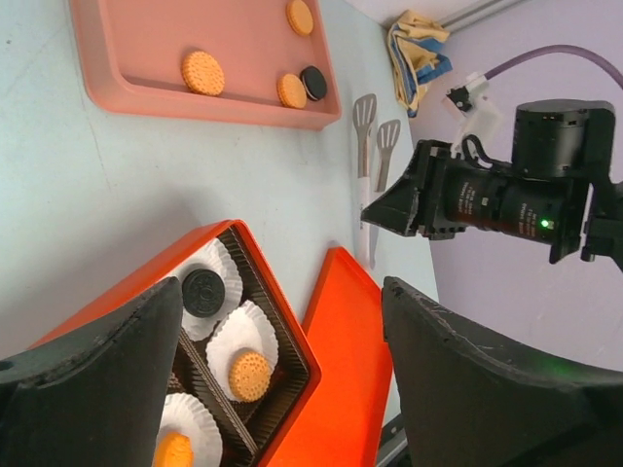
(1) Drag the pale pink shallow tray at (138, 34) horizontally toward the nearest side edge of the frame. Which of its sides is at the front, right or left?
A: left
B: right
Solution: A
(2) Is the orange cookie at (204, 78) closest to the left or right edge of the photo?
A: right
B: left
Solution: B
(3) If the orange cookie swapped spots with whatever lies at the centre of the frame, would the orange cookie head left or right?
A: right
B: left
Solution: A
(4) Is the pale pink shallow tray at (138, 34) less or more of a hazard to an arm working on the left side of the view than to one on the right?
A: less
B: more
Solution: B
